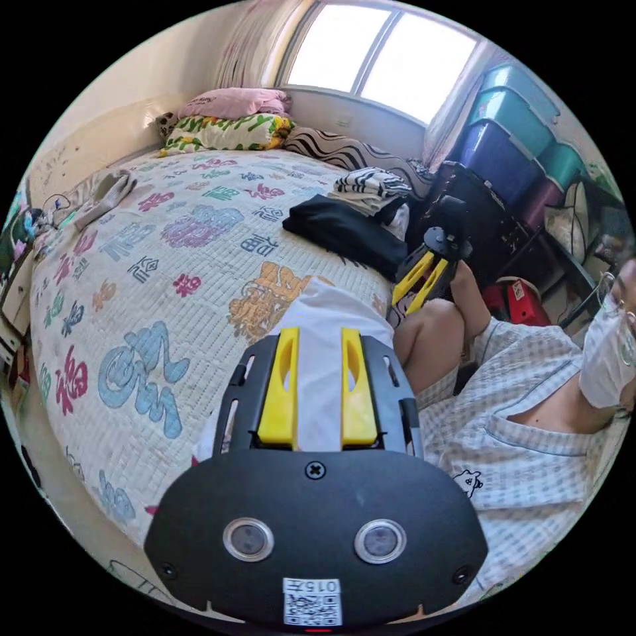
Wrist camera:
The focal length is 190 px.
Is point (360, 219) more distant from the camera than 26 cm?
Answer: yes
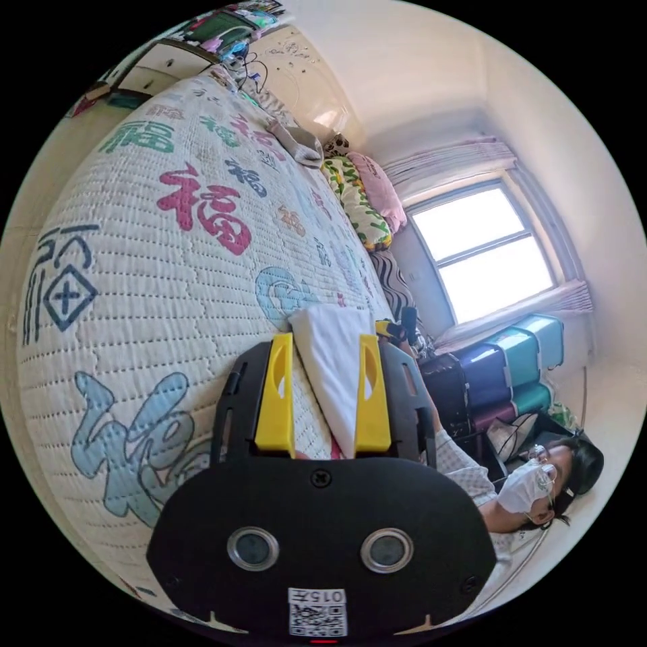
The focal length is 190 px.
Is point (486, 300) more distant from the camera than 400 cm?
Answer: no
